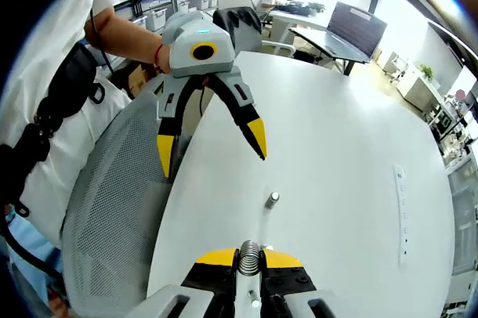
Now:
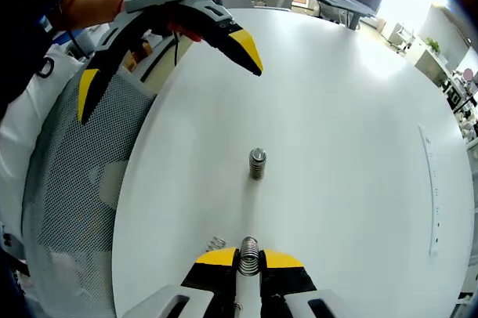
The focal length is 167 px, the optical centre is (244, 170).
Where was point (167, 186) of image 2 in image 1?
[207, 209]
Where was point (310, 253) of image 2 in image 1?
[301, 254]
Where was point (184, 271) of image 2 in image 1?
hidden
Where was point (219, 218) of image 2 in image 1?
[244, 231]
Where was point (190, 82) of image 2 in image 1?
[219, 130]
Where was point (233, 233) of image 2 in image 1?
[253, 240]
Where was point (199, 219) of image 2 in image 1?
[230, 232]
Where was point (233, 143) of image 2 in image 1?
[253, 183]
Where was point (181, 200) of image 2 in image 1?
[218, 219]
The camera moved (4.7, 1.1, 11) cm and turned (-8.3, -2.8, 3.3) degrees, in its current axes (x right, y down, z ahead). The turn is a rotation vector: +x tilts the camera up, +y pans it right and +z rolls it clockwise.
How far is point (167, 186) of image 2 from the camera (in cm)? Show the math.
Match in image 1: (207, 209)
Lens distortion: too large to triangulate
Estimated depth ≈ 19.6 cm
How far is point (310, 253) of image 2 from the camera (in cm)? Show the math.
Match in image 1: (301, 254)
Lens distortion: too large to triangulate
Estimated depth ≈ 16.6 cm
